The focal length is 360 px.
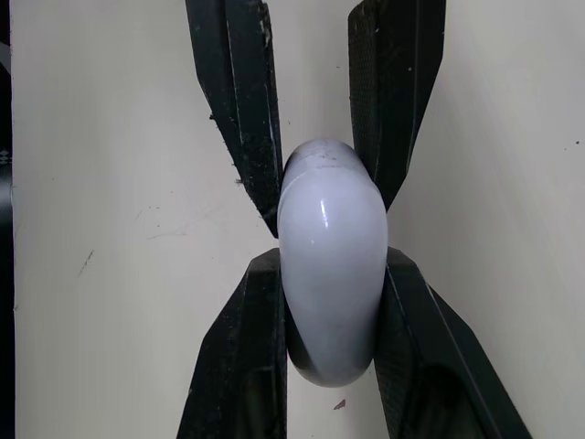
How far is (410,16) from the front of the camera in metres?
0.068

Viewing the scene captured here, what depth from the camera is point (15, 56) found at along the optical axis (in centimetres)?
23.8

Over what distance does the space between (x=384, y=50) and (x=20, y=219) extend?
0.757ft

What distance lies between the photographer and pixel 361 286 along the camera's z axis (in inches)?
2.54

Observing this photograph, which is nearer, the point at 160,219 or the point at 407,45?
the point at 407,45

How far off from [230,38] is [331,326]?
0.188 ft

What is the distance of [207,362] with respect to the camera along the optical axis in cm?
6.1

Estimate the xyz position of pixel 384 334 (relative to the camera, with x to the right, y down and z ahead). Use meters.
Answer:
(0.018, 0.022, 0.070)

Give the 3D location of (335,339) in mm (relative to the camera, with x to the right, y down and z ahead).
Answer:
(8, 22, 67)

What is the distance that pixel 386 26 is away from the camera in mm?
68

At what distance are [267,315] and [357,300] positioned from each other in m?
0.017

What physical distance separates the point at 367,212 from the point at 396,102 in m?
0.025

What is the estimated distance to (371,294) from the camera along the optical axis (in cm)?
6.7

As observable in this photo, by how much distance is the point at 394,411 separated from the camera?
0.065 metres

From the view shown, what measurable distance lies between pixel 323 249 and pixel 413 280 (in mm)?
20

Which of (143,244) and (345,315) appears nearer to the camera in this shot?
(345,315)

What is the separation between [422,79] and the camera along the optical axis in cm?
7.2

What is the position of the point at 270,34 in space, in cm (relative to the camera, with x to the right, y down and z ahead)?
(-0.4, -3.6, 6.8)

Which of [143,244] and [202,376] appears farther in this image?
[143,244]

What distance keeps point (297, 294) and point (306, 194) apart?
0.019 m

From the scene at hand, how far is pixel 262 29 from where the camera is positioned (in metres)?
0.067
